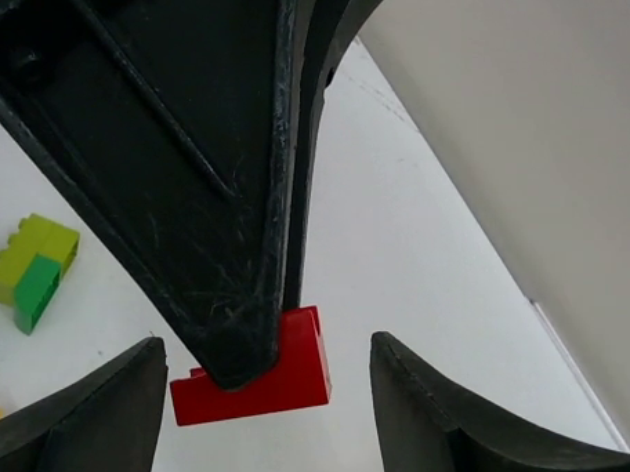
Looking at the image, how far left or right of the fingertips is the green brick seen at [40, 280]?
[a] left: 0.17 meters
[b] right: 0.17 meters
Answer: [a]
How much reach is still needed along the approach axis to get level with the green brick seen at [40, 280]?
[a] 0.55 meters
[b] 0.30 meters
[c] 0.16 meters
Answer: [c]
